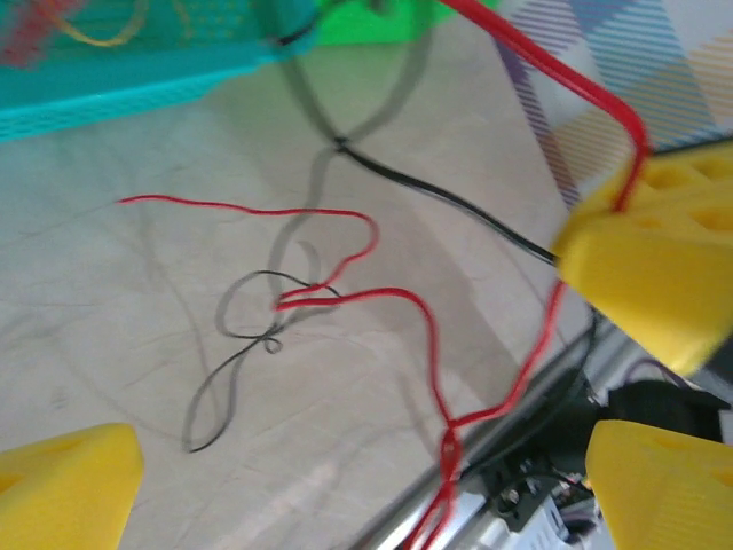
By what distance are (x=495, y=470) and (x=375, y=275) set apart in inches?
8.02

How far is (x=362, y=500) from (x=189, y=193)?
0.808 ft

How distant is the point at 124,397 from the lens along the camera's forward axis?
0.825ft

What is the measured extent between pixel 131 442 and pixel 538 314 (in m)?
0.478

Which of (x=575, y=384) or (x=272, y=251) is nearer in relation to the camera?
(x=272, y=251)

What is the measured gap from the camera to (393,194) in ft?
1.367

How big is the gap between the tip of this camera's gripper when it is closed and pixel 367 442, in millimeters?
256

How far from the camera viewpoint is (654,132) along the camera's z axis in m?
0.568

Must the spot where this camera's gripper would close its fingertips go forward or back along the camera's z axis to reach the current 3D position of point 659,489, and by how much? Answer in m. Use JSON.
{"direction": "back", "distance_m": 0.020}

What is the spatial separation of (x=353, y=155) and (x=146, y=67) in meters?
0.223

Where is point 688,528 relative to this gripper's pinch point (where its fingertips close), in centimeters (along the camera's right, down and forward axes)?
(4.9, 0.3, -2.6)

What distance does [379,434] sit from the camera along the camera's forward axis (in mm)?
341

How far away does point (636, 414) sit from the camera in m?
0.348

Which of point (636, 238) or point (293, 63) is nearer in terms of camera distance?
point (636, 238)

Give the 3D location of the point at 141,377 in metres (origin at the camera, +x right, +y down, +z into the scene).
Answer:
(-0.127, 0.059, 0.259)

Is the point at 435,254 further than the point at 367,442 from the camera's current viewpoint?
Yes

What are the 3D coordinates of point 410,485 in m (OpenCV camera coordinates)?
(0.039, 0.161, 0.345)

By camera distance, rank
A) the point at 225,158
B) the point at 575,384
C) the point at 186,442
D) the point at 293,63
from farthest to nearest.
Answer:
the point at 575,384, the point at 293,63, the point at 225,158, the point at 186,442

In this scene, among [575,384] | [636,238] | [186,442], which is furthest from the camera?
[575,384]

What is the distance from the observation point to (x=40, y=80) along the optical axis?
171 mm

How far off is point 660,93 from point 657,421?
0.426 meters

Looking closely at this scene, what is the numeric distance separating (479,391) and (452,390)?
0.034 m

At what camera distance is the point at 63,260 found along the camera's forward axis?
0.825 ft

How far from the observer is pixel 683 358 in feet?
0.324

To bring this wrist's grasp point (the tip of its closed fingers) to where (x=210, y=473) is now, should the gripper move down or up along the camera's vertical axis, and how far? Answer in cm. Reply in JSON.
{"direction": "down", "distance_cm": 8.2}

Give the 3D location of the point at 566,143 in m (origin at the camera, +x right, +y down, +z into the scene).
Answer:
(0.300, -0.193, 0.650)

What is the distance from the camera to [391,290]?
1.264ft
